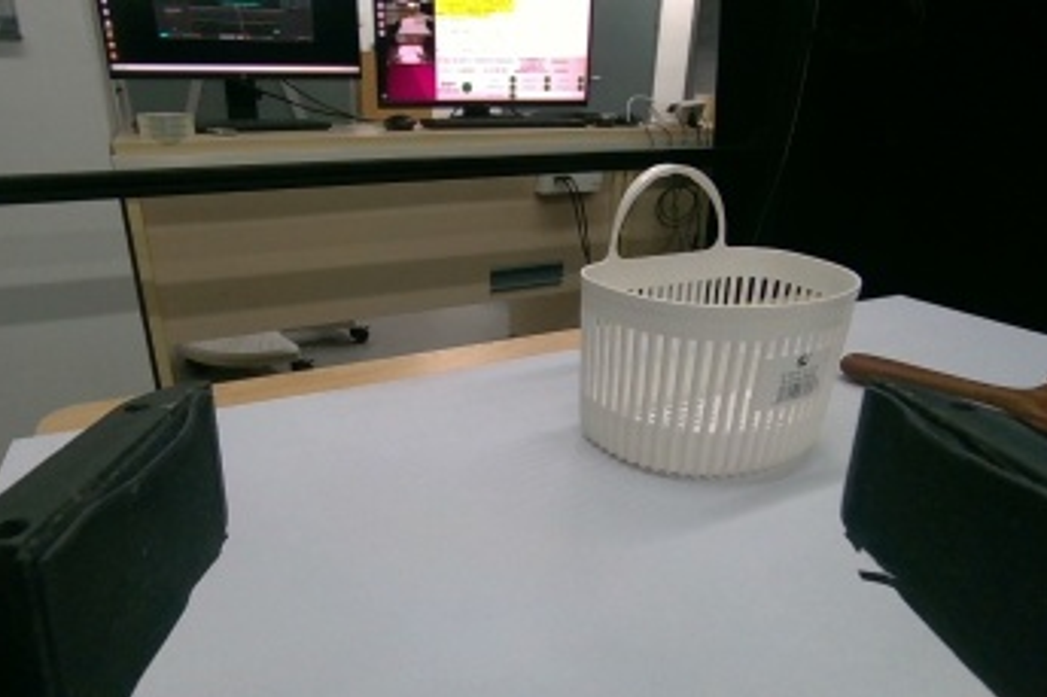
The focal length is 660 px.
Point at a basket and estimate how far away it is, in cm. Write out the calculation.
Position in the image: (713, 366)
Endpoints: (582, 293), (839, 367)
Apparent size = sqrt((839 - 582)**2 + (367 - 293)**2) = 267 px
Physical size ~ 14.5 cm
Distance = focal length * physical size / apparent size = 660 * 14.5 / 267 = 35.8 cm
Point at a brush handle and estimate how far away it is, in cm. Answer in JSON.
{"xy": [941, 378], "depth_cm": 45.6}
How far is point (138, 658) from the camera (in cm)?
6.9
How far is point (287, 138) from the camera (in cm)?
136.0
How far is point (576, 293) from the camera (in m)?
1.895
